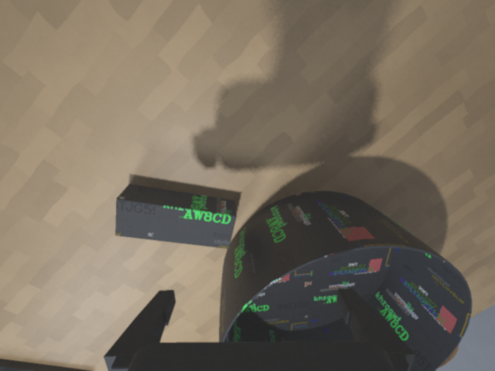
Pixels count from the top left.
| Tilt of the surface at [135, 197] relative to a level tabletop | 89 deg |
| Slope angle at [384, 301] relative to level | 86 deg |
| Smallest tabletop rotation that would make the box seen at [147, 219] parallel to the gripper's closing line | 14 deg |
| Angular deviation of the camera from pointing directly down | 24 deg |
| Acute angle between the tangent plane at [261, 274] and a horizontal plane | 89 deg |
